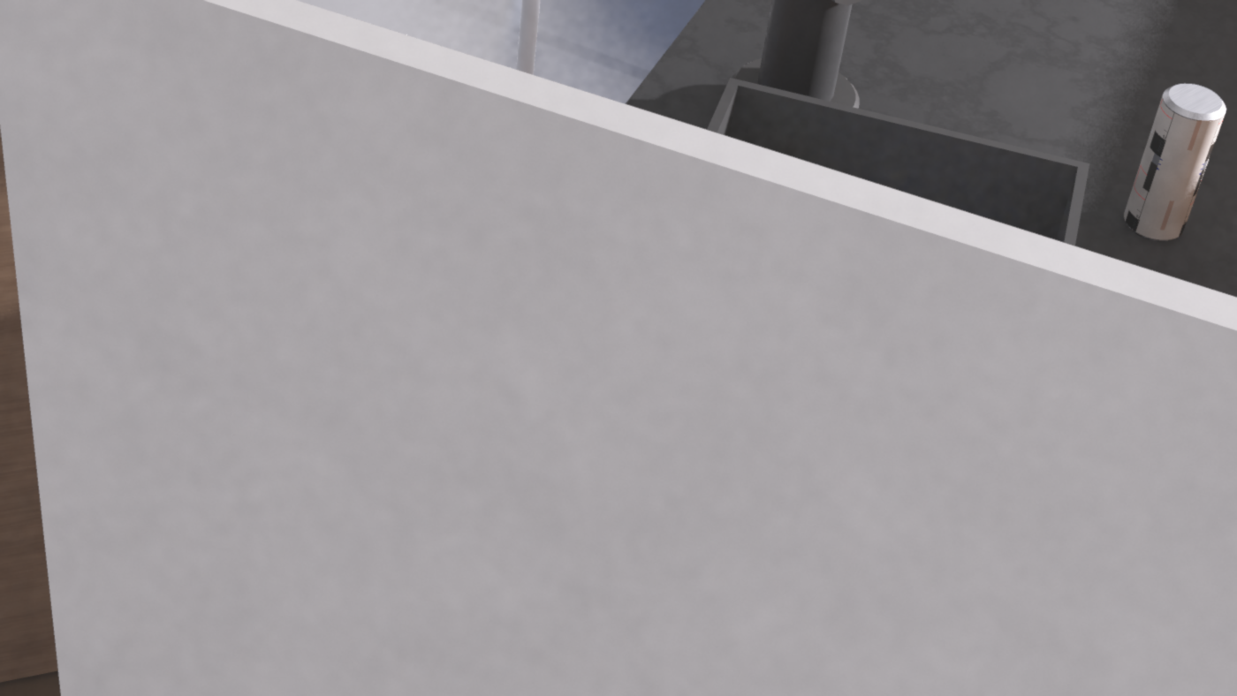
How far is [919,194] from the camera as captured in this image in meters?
1.721

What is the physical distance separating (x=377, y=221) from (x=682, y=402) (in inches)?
5.94

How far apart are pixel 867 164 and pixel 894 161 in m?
0.023

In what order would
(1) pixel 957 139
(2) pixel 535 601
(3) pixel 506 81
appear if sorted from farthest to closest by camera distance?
(1) pixel 957 139, (2) pixel 535 601, (3) pixel 506 81

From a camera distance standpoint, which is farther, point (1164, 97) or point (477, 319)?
point (1164, 97)

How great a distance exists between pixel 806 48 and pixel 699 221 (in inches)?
39.87

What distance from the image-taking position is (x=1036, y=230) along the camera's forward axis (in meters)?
1.712

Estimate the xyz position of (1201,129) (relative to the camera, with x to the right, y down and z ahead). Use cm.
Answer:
(48.5, -18.2, 172.4)

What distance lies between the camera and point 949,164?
5.563 ft

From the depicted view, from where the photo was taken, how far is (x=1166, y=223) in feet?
5.865

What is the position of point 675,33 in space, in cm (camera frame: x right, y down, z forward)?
(9.6, -53.2, 349.9)

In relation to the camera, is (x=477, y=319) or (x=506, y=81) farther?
(x=477, y=319)

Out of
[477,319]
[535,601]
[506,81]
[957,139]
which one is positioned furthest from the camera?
[957,139]

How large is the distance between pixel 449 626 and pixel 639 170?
1.011 ft

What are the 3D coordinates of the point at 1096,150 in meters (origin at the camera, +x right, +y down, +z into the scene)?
(0.439, -0.182, 1.905)

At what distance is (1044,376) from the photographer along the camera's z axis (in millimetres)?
796

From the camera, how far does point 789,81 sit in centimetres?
182.3

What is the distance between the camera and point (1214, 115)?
1.722 m

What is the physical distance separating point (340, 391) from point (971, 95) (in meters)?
1.131

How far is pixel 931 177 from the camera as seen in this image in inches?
67.24

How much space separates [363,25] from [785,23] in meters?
0.990

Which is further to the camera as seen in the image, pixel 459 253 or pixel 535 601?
pixel 535 601

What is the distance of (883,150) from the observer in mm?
1704
